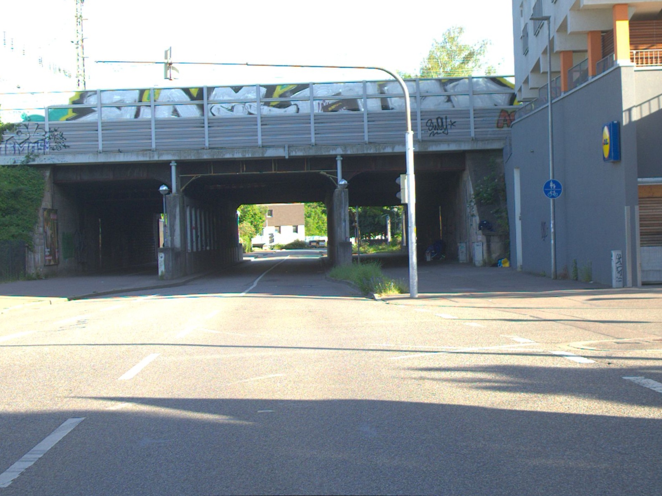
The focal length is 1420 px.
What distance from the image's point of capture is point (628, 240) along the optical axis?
36880mm

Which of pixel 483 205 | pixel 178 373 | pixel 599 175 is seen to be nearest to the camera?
pixel 178 373

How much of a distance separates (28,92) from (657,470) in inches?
2386

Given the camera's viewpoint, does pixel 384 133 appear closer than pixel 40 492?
No

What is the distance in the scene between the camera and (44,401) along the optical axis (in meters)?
13.3

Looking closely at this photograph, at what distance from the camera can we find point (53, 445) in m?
10.4

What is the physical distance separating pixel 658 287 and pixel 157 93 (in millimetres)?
35810

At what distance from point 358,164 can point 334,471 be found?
5967cm

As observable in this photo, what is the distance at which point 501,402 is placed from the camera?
12.5m

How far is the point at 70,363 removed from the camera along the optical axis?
1754 centimetres

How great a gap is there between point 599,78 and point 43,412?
3054 centimetres

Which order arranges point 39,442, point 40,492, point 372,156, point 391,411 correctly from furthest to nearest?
1. point 372,156
2. point 391,411
3. point 39,442
4. point 40,492

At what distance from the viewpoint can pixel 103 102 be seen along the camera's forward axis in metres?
66.8

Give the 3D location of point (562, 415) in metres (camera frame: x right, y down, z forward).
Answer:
(1.90, 1.36, 11.67)

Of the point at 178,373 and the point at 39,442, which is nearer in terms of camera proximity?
the point at 39,442

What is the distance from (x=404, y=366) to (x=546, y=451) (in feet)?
20.1

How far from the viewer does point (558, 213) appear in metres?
47.1

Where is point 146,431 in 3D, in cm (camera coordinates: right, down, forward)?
(-145, 143, 1108)

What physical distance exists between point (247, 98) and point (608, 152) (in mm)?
30435

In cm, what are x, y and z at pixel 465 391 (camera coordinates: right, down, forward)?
(126, 134, 1331)

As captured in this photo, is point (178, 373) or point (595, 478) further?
point (178, 373)

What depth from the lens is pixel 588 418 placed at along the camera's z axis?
11396 millimetres

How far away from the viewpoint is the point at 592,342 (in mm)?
18935
